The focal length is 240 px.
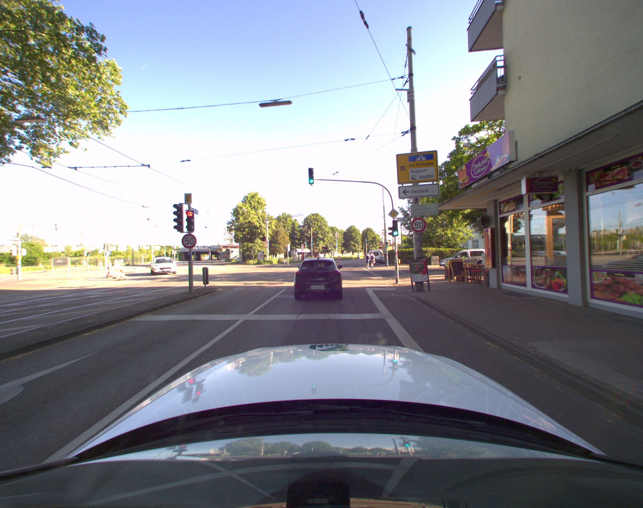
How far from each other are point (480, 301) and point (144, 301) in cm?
996

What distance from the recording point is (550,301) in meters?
6.01

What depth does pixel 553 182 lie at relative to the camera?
5.66 metres

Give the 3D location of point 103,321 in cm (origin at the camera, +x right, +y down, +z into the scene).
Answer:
(-488, 150, 529)

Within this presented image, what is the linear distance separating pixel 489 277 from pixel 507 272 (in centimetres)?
106

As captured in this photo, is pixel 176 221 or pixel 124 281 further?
pixel 124 281

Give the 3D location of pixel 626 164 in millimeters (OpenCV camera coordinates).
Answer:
(5787, -1682, 4634)

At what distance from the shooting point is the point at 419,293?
8956mm

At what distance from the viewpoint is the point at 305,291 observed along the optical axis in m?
7.92

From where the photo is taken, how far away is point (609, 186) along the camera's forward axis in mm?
4924

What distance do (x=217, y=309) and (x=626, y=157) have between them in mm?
9731

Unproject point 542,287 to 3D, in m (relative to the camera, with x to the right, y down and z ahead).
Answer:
(6.06, 0.97, 6.73)

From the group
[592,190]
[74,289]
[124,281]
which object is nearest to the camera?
[592,190]

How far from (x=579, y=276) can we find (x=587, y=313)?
1022 mm

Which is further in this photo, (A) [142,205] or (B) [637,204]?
(A) [142,205]

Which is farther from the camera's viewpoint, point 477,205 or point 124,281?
point 124,281

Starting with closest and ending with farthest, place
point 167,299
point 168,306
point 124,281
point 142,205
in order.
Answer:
point 168,306
point 167,299
point 124,281
point 142,205

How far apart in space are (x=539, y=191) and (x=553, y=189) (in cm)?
100

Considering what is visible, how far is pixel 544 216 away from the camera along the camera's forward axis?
8701 mm

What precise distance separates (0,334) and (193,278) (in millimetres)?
13194

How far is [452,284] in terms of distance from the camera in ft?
35.2

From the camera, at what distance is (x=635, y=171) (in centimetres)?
448

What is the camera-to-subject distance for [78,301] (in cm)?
859
